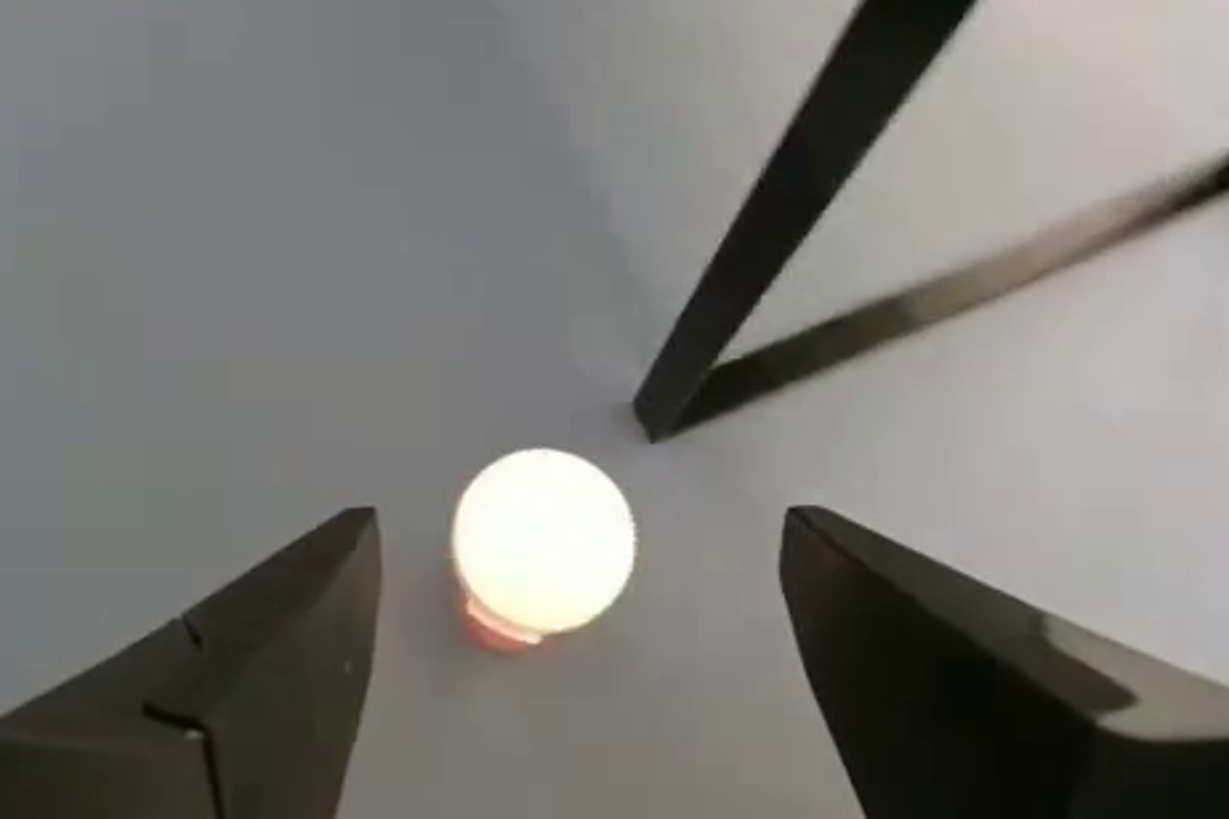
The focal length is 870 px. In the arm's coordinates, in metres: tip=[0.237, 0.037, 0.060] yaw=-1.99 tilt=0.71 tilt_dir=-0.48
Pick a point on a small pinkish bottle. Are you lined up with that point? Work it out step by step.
Small pinkish bottle: pixel (541, 546)
Going straight down, the gripper lands at: (597, 561)
Error right in the picture ≈ -0.007 m
Error up in the picture ≈ 0.001 m
Picture right, in the arm's axes = (cos(yaw), sin(yaw)) = (cos(-1.99), sin(-1.99)) = (-0.407, -0.913)
Picture up, in the arm's axes = (-sin(yaw), cos(yaw)) = (0.913, -0.407)
Move = error right · picture right + error up · picture up = -0.007 · (-0.407, -0.913) + 0.001 · (0.913, -0.407) = (0.004, 0.006) m
Target = tip + move = (0.237, 0.037) + (0.004, 0.006) = (0.241, 0.043) m
Length of the move = √(0.004² + 0.006²) = 0.007 m
Lined up (within 0.02 m)? 0.007 < 0.02, so yes
